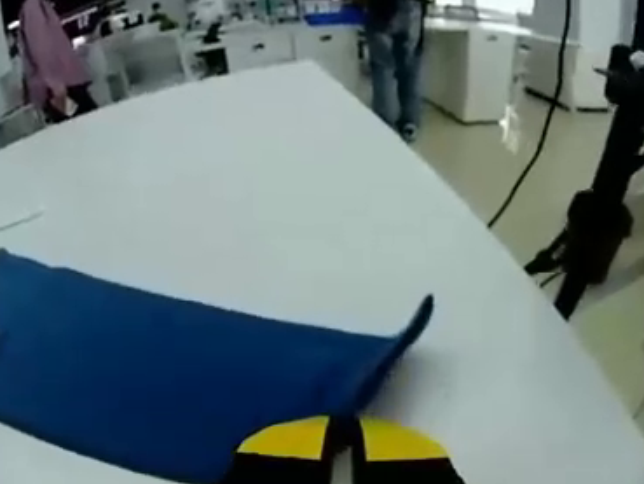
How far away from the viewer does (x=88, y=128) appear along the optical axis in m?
0.605

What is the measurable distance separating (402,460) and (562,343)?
0.163 m

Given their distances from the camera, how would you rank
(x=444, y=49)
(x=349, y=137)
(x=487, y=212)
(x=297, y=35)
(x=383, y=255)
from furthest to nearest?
(x=444, y=49) > (x=297, y=35) > (x=487, y=212) > (x=349, y=137) > (x=383, y=255)

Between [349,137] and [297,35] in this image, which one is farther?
[297,35]

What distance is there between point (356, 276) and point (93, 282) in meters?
0.205

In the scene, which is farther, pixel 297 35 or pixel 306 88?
pixel 297 35

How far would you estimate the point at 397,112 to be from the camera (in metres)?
2.205

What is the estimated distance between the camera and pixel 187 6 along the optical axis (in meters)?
4.259

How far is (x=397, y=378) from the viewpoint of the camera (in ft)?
0.601

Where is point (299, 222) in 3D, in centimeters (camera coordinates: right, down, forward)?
(-1.8, -1.5, 29.5)

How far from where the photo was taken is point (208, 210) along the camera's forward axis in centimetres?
32.2

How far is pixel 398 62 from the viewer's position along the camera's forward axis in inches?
80.54

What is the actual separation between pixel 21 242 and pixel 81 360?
0.243 m

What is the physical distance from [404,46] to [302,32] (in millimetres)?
610

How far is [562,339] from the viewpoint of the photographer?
0.607 ft

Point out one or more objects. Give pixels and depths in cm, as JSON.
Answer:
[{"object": "blue sleeve", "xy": [166, 366], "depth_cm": 19.2}]

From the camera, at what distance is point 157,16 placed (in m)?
4.281

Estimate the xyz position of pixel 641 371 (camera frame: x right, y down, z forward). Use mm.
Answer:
(1109, 448, 875)
